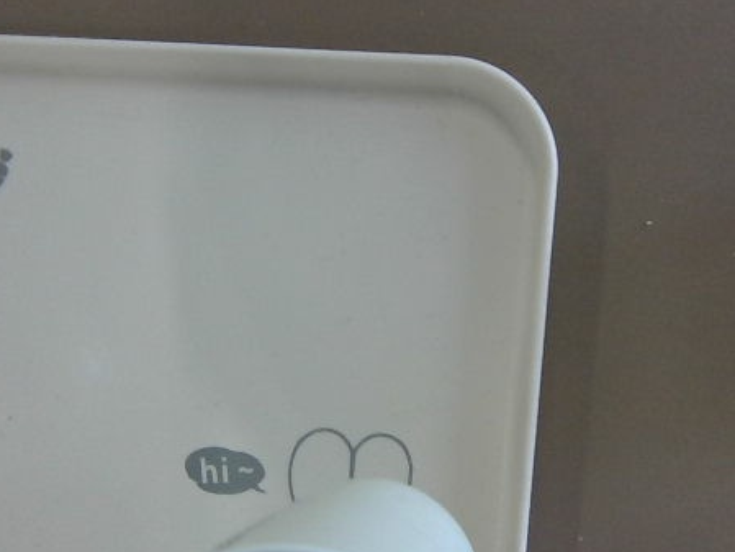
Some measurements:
1. Guess how far the spot at pixel (357,364) is from the lens.
A) 5.2 cm
B) 25.2 cm
C) 14.9 cm
D) 8.9 cm
B)
2. Let me know the depth of the spot at pixel (662,372).
A) 49.0 cm
B) 103.4 cm
C) 23.2 cm
C)
3. If you measured from the camera, would the spot at pixel (102,151) or the spot at pixel (676,541) be closer?
A) the spot at pixel (676,541)
B) the spot at pixel (102,151)
A)
4. From the camera, how far is the spot at pixel (315,76)?
A) 24.9 cm
B) 46.4 cm
A)
5. I want to know how far the spot at pixel (385,118) is from the camera.
A) 14.4 cm
B) 24.6 cm
B)
